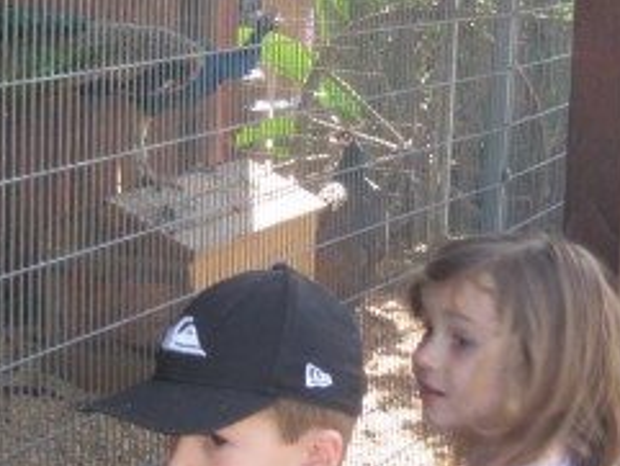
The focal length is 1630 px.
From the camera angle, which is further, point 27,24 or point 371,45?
point 371,45

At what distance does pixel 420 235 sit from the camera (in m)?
3.69

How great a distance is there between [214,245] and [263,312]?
1.08m

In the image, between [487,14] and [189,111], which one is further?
[487,14]

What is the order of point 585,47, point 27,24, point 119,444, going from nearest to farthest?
point 27,24
point 119,444
point 585,47

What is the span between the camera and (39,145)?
2.65 meters

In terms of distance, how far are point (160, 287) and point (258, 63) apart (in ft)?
1.50

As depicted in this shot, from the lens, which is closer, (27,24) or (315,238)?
(27,24)

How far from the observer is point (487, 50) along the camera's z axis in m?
3.89

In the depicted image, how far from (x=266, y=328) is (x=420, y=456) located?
2153 millimetres

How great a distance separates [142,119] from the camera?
2846 millimetres

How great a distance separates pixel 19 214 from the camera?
2.62 m

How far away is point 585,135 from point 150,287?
1301 mm

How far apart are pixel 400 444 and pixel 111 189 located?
1.48m

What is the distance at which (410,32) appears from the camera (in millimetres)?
3541

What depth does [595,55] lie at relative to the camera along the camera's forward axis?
3748 millimetres

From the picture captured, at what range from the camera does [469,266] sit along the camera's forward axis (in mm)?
2452

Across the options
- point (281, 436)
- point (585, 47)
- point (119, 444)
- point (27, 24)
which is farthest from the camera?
point (585, 47)

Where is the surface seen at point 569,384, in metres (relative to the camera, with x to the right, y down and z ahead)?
(0.38, 0.22, 2.36)

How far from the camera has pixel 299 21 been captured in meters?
3.21

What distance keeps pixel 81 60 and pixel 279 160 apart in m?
0.63

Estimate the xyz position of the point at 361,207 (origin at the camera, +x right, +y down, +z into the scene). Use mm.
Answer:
(110, -55, 3479)

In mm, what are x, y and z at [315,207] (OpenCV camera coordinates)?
(11, -53, 3356)
